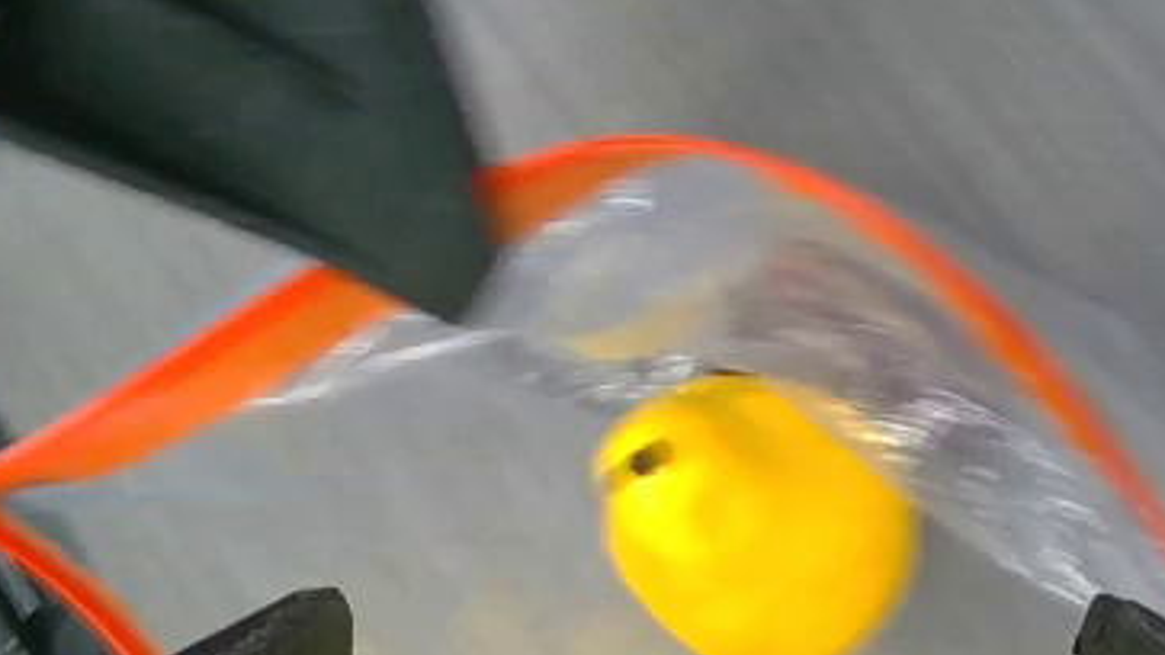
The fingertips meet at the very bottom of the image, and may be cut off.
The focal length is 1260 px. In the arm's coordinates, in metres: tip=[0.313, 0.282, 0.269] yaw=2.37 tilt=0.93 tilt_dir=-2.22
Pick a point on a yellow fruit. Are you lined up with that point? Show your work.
Yellow fruit: pixel (755, 524)
Spot straight below the gripper: (812, 582)
Error right in the picture ≈ -0.011 m
Error up in the picture ≈ 0.013 m
Picture right, in the arm's axes = (cos(yaw), sin(yaw)) = (cos(2.37), sin(2.37)) = (-0.717, 0.697)
Picture up, in the arm's axes = (-sin(yaw), cos(yaw)) = (-0.697, -0.717)
Move = error right × picture right + error up × picture up = -0.011 × (-0.717, 0.697) + 0.013 × (-0.697, -0.717) = (-0.001, -0.017) m
New position = tip + move = (0.313, 0.282) + (-0.001, -0.017) = (0.312, 0.265) m
Length of the move = √((-0.001)² + (-0.017)²) = 0.017 m
Lined up (within 0.02 m)? 0.017 < 0.02, so yes
